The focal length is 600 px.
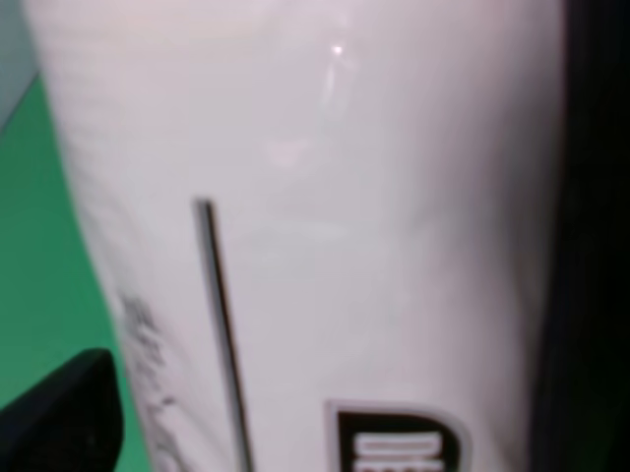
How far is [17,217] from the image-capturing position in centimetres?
44.7

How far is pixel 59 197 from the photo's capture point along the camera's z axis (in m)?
0.448

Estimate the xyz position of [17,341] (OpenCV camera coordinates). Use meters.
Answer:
(-0.196, 0.072, 0.398)

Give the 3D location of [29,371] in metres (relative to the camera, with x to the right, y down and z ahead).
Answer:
(-0.182, 0.088, 0.386)

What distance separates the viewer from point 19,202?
45.3cm

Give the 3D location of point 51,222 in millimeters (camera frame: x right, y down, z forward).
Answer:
(-191, -8, 439)

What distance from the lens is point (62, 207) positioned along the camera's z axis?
1.452 feet

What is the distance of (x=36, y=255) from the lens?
0.428 m

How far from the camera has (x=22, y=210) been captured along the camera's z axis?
1.473 feet

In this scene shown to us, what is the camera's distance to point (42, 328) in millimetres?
399

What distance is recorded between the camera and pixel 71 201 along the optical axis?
444 mm

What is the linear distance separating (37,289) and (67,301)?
2.6 centimetres

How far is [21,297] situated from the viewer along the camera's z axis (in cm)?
41.4
